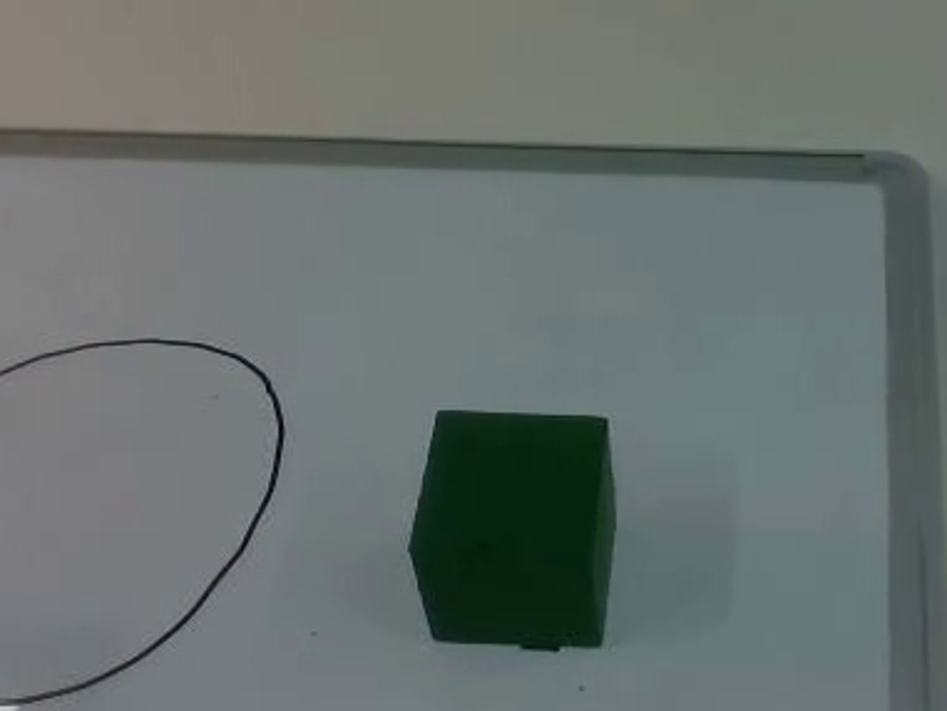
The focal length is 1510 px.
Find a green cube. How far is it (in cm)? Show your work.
Position in the image: (515, 528)
Endpoints: (507, 644), (517, 413)
Span in pixels = √((517 − 507)² + (644 − 413)²) = 231 px
True span ≈ 6.6 cm
Depth = focal length × true span ÷ span in pixels = 1510 × 6.6 ÷ 231 = 43.1 cm
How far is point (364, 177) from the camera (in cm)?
57.6
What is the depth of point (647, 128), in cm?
59.9
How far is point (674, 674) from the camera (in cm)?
43.2
